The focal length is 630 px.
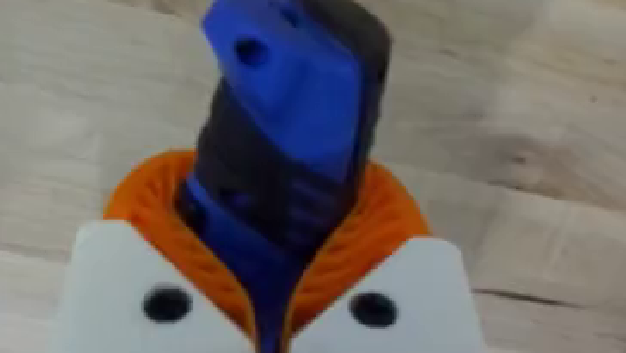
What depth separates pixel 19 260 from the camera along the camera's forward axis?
0.309 m

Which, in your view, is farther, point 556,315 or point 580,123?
point 556,315

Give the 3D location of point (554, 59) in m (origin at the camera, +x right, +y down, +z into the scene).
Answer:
(0.106, -0.052, 0.289)

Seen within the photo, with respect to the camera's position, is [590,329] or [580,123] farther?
[590,329]

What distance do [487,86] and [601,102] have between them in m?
0.054

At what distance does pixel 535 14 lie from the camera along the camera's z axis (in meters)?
0.279

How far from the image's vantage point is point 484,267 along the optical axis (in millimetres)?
336

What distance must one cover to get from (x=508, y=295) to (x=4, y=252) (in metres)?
0.261

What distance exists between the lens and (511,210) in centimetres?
32.3

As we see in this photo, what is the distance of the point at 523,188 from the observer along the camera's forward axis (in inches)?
12.51

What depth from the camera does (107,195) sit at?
297mm

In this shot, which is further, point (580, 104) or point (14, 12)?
point (580, 104)

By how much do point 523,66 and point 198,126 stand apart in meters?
0.148

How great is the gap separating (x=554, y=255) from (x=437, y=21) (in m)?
0.141

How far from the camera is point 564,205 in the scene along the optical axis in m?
0.324

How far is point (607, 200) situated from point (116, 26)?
9.79 inches

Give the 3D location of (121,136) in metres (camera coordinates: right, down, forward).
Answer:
(-0.089, -0.018, 0.284)

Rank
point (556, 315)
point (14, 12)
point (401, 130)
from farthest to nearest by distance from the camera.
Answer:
1. point (556, 315)
2. point (401, 130)
3. point (14, 12)

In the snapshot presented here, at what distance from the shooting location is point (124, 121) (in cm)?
28.1

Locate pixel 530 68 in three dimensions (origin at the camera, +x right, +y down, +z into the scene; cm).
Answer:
(9.6, -4.9, 29.0)

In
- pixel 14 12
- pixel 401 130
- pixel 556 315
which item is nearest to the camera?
pixel 14 12

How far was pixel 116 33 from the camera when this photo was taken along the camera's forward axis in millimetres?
263

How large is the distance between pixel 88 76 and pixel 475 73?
0.173m
